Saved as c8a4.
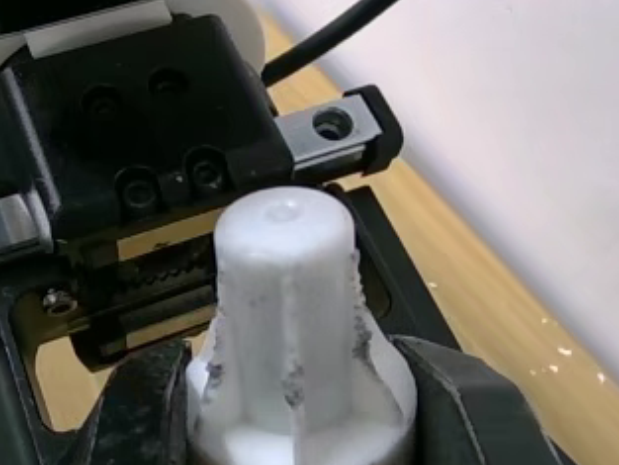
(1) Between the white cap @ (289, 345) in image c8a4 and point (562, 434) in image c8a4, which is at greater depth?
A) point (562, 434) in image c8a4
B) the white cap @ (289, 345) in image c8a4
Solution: A
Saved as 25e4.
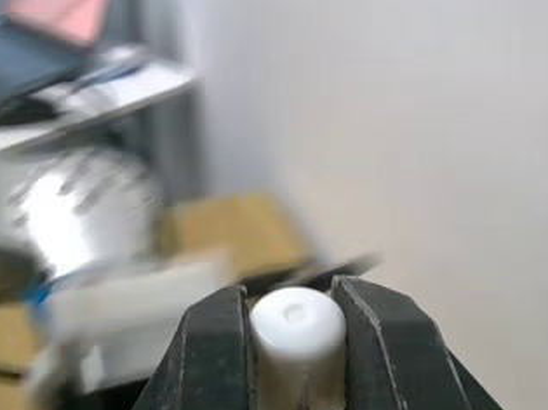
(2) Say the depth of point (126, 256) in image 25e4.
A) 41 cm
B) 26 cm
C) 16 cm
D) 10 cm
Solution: B
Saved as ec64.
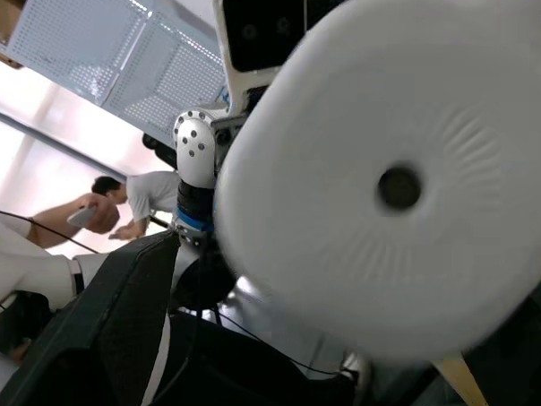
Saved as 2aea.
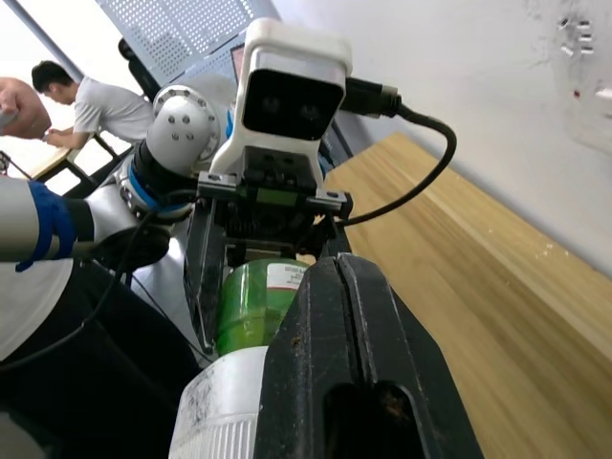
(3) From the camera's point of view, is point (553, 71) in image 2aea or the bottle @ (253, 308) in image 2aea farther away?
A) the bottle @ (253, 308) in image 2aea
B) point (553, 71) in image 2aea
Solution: B
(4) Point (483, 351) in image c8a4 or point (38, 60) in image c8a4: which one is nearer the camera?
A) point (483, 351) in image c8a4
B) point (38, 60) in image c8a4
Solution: B
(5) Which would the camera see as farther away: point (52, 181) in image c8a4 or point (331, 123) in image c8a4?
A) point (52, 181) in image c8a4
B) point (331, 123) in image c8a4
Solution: B
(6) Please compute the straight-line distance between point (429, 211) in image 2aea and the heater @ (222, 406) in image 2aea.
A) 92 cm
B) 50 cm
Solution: B
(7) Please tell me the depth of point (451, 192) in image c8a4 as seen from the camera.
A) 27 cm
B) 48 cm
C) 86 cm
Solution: B
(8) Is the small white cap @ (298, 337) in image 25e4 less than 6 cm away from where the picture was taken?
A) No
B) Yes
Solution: A
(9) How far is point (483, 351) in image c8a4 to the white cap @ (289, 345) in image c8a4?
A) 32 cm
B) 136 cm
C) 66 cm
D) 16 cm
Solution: A
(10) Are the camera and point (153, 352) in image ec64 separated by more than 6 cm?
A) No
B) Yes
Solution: B
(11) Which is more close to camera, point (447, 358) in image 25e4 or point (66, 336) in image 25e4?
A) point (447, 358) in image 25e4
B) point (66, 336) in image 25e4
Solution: A
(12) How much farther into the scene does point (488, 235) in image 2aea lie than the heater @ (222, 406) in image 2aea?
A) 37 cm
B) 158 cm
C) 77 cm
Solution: A
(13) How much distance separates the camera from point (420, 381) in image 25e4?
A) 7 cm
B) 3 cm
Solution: A
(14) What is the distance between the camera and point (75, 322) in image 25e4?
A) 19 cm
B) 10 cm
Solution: A
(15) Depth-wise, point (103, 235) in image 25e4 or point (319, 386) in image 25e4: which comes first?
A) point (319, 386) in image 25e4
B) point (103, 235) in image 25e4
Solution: A
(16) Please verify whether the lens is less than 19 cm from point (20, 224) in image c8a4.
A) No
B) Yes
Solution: B
